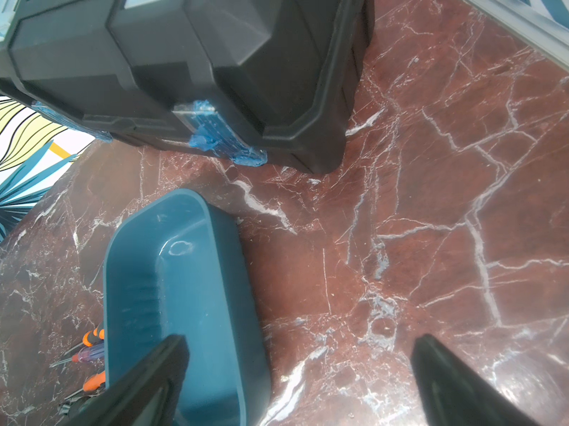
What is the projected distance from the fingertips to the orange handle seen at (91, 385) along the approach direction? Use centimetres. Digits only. 12.8
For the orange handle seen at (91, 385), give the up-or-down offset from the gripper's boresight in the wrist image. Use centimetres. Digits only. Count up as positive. -25.8
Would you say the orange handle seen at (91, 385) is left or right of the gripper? left
